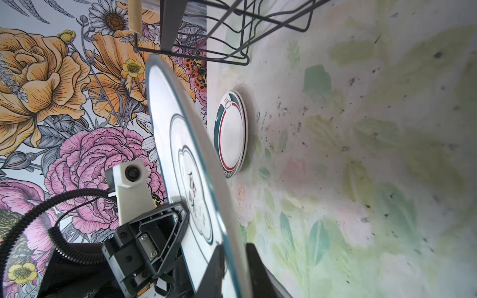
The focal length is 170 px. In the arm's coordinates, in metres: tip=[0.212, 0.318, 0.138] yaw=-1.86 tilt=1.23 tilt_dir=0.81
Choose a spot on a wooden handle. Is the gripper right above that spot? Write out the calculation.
Wooden handle: pixel (136, 11)
Where the gripper would land: (369, 219)
Gap right in the image ≈ -0.210 m
Gap up in the image ≈ 0.257 m
Image right, in the arm's axes = (cos(yaw), sin(yaw)) = (cos(-1.86), sin(-1.86)) = (-0.285, -0.958)
Image up, in the arm's axes = (-sin(yaw), cos(yaw)) = (0.958, -0.285)
Move = gap right × image right + gap up × image up = -0.210 × (-0.285, -0.958) + 0.257 × (0.958, -0.285) = (0.306, 0.128) m
Goal = tip + move = (0.212, 0.318) + (0.306, 0.128) = (0.518, 0.446) m
Distance to move = √(0.306² + 0.128²) = 0.332 m
Lined up (within 0.02 m)? 0.332 ≥ 0.02, so no
